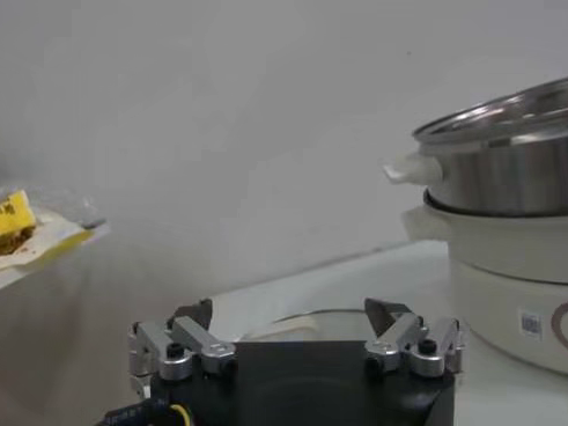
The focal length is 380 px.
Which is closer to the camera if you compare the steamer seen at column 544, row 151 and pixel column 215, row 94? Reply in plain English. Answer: The steamer seen at column 544, row 151 is in front.
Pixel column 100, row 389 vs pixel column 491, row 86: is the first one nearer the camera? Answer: No.
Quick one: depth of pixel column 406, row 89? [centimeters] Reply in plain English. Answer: The camera is 65.3 centimetres from pixel column 406, row 89.
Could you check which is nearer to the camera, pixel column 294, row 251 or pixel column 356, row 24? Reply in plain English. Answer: Pixel column 356, row 24, it seems.
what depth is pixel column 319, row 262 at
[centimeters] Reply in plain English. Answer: About 73.4 centimetres.
